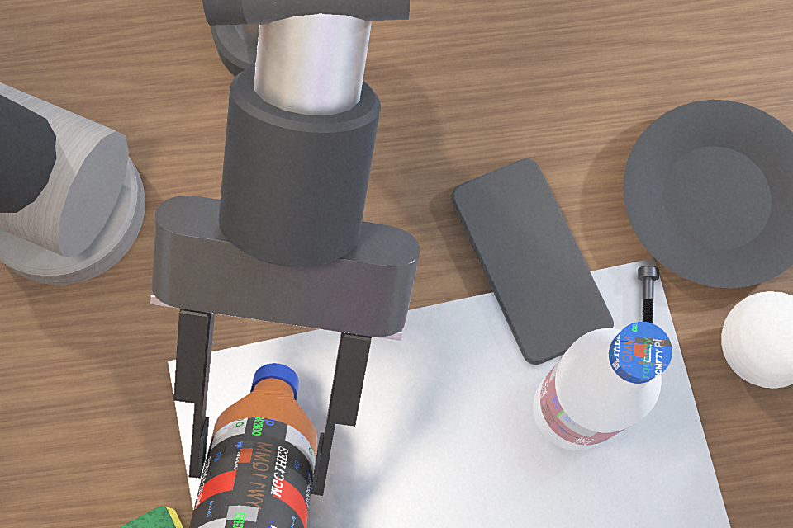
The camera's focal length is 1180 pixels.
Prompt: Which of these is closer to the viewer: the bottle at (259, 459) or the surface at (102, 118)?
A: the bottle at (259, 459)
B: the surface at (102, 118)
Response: A

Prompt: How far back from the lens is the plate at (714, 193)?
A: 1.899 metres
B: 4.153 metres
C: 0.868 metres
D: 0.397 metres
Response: C

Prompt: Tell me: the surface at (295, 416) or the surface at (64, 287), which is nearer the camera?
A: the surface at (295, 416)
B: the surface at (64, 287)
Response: A

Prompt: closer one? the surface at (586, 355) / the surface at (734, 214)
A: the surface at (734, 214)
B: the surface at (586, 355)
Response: B

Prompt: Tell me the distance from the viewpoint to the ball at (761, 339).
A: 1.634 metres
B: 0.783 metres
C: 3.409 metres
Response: B

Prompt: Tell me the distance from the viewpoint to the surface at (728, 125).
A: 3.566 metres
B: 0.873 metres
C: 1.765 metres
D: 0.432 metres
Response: B

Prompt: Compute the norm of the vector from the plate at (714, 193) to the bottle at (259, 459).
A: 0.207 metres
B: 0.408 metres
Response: B

